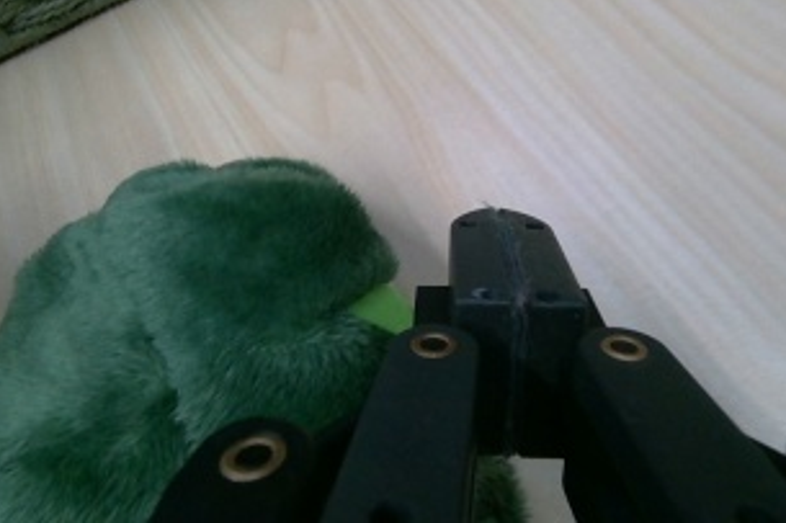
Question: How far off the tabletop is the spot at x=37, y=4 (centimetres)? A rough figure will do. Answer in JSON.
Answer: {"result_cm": 2}

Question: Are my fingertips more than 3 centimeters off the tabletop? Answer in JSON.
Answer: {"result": true}

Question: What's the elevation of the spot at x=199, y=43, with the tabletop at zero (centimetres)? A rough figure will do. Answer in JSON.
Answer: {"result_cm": 0}

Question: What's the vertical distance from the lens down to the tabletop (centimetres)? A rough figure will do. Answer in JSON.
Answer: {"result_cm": 16}

